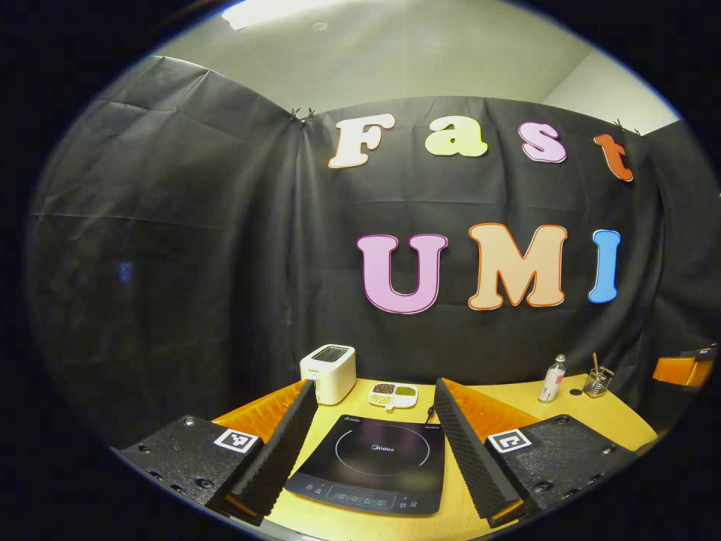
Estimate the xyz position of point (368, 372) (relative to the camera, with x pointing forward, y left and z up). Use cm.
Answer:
(89.2, -2.7, -46.7)

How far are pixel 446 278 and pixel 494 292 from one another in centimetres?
18.1

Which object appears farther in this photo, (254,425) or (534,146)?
(534,146)

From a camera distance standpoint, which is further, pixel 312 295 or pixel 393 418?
pixel 312 295

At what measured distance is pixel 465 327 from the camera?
0.764 metres

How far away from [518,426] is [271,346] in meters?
1.021

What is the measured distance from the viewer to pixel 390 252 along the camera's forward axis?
0.877 metres

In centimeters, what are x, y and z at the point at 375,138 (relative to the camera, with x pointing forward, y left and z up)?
(93.1, -5.5, 67.4)

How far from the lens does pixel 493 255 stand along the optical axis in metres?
0.729

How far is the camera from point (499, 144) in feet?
2.338

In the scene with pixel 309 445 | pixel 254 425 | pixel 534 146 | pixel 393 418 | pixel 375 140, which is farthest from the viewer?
pixel 375 140

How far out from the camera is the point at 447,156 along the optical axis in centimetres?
80.3

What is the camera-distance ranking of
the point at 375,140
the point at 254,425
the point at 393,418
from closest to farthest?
the point at 254,425, the point at 393,418, the point at 375,140

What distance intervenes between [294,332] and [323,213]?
0.609 meters

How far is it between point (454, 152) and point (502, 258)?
1.672 ft

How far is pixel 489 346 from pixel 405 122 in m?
1.107

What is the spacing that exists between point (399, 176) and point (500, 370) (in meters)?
0.933

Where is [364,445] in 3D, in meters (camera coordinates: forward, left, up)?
(0.389, 0.000, -0.429)

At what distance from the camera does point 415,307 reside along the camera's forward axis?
835 millimetres

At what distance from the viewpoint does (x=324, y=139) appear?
103.5 cm

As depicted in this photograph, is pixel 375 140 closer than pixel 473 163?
No

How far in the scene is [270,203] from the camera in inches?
37.70

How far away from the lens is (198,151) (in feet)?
1.824
